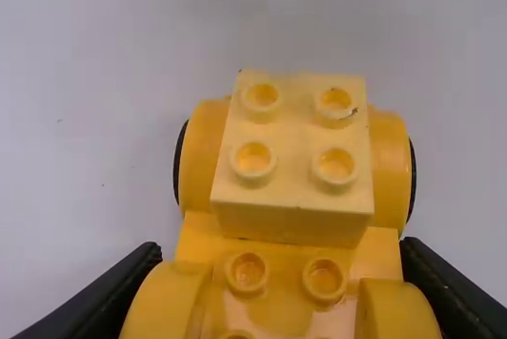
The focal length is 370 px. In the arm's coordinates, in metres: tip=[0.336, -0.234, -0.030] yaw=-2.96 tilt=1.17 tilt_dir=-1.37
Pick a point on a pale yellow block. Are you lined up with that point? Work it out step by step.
Pale yellow block: pixel (293, 156)
Where the gripper would land if lowered vertically: (278, 261)
Error right in the image ≈ 0.004 m
Error up in the image ≈ 0.008 m
Image right, in the arm's axes = (cos(yaw), sin(yaw)) = (cos(-2.96), sin(-2.96)) = (-0.984, -0.181)
Image up, in the arm's axes = (-sin(yaw), cos(yaw)) = (0.181, -0.984)
Move = error right * image right + error up * image up = 0.004 * (-0.984, -0.181) + 0.008 * (0.181, -0.984) = (-0.002, -0.009) m
New position = tip + move = (0.336, -0.234) + (-0.002, -0.009) = (0.334, -0.243) m
Length of the move = sqrt((-0.002)^2 + (-0.009)^2) = 0.009 m
Lined up (within 0.02 m)? 0.009 < 0.02, so yes
